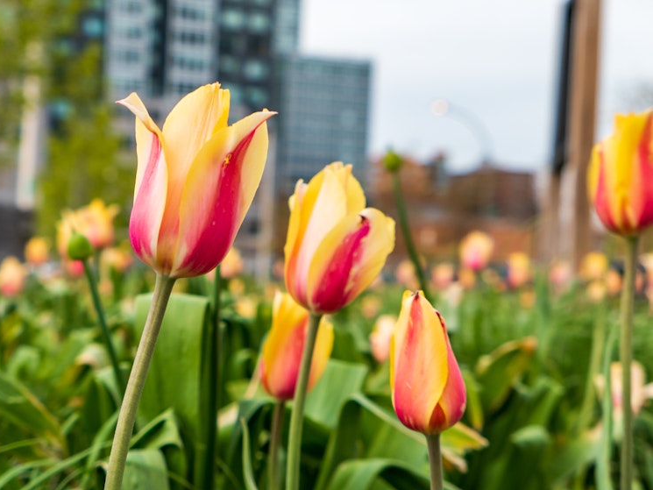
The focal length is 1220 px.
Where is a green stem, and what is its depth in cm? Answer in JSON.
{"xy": [626, 404], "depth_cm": 56.6}
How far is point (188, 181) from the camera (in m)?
0.429
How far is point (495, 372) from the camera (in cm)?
83.8
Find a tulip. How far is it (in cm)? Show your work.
Position in the image: (194, 181)
Edges: (169, 275), (218, 84)
Apparent span = √((218 - 169)² + (275 - 84)²) = 197 px
Real span ≈ 7.1 cm
Distance = focal length · real span / apparent span = 1220 · 7.1 / 197 = 44.0 cm
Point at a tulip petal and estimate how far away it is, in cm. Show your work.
Position in the image: (147, 182)
Edges: (137, 95), (151, 265)
Apparent span = √((151 - 137)² + (265 - 95)²) = 171 px
Real span ≈ 6.1 cm
Distance = focal length · real span / apparent span = 1220 · 6.1 / 171 = 43.5 cm
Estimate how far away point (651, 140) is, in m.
0.582
